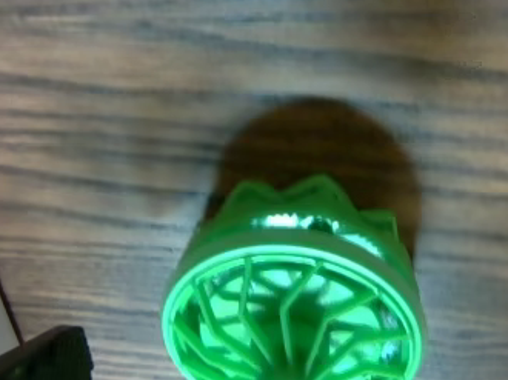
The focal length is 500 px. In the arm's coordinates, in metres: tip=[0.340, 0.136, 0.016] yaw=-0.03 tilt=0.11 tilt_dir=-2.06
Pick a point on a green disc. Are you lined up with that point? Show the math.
Green disc: at (294, 320)
Spot straight below the gripper: (317, 355)
Offset right in the picture ≈ -0.004 m
Offset up in the picture ≈ 0.009 m
Picture right, in the arm's axes = (cos(yaw), sin(yaw)) = (cos(-0.03), sin(-0.03)) = (1.000, -0.030)
Picture up, in the arm's axes = (-sin(yaw), cos(yaw)) = (0.030, 1.000)
Move = offset right × picture right + offset up × picture up = -0.004 × (1.000, -0.030) + 0.009 × (0.030, 1.000) = (-0.004, 0.009) m
Target = tip + move = (0.340, 0.136) + (-0.004, 0.009) = (0.336, 0.145) m
Distance to move = √((-0.004)² + 0.009²) = 0.010 m
Lined up (within 0.02 m)? 0.010 < 0.02, so yes
